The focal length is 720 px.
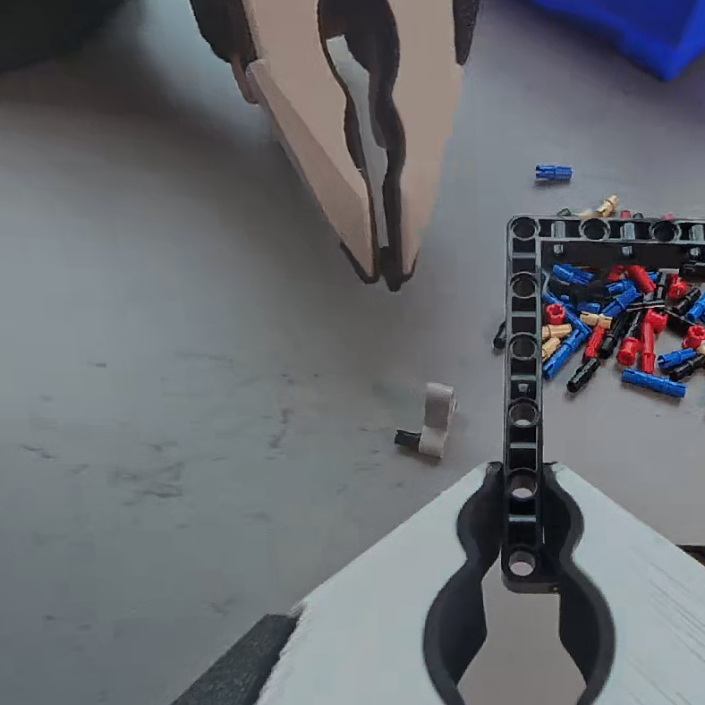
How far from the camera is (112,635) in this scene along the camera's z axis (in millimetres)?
207

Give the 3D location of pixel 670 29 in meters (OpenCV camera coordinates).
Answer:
(0.145, -0.139, 0.345)

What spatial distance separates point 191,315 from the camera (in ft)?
0.93

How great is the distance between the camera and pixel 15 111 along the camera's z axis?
354 millimetres

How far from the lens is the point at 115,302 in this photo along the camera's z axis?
0.946ft

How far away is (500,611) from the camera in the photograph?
0.20m

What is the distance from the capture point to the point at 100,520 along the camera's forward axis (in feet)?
0.76

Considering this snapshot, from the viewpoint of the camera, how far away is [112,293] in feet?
0.95

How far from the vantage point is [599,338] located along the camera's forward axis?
0.27 meters

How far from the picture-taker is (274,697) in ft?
0.26
